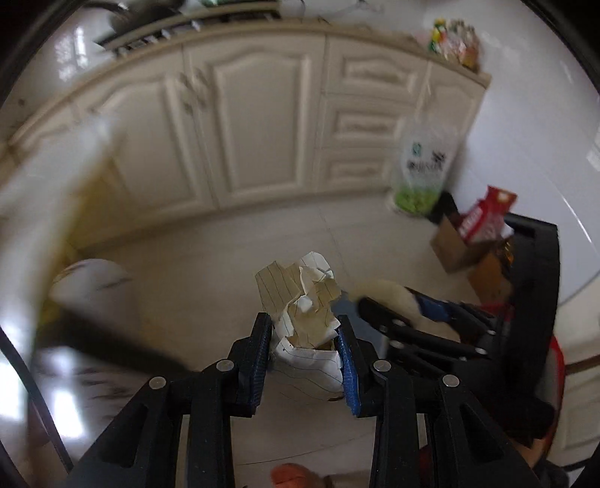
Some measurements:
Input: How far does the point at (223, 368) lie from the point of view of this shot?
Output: Looks like 7.6 centimetres.
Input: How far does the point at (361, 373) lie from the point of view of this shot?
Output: Looks like 7.9 centimetres.
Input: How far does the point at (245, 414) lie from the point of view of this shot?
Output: Looks like 6.8 centimetres.
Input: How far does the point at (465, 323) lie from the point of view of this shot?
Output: Looks like 15.1 centimetres.
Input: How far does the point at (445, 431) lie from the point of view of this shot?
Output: Looks like 4.4 centimetres.
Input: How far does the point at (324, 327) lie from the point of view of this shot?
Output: Looks like 11.6 centimetres.
